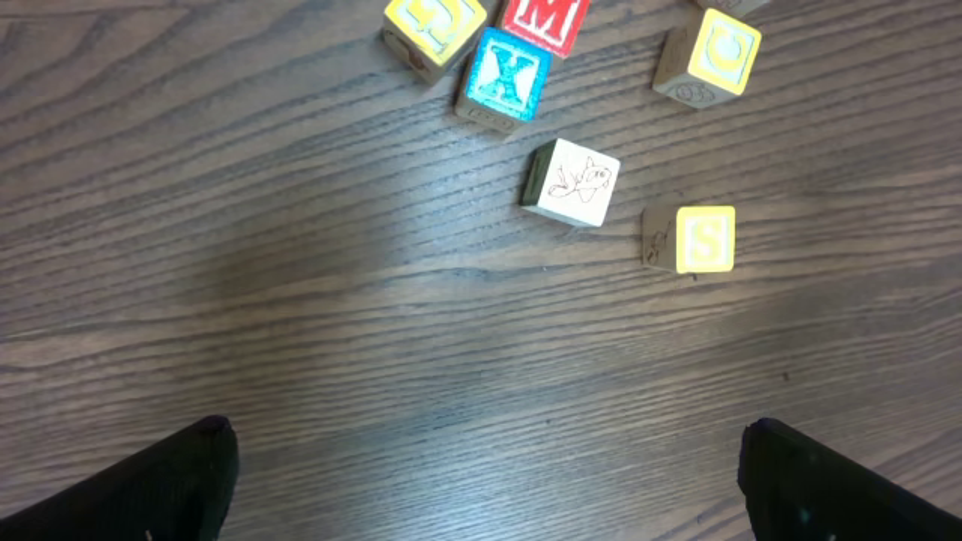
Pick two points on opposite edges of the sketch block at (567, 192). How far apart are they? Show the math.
Real size ≈ 3.2 cm
Endpoints: (559, 220), (582, 147)
Size in the image = √((582 - 559)² + (220 - 147)²) = 77 px
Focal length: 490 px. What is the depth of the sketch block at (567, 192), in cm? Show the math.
Depth = focal length × real size / size in the image = 490 × 3.2 / 77 = 20.4 cm
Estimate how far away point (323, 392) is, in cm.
22.6
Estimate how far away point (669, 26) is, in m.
0.240
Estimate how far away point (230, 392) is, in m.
0.218
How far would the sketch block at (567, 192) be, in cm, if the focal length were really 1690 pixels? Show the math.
Depth = focal length × real size / size in the image = 1690 × 3.2 / 77 = 70.2 cm
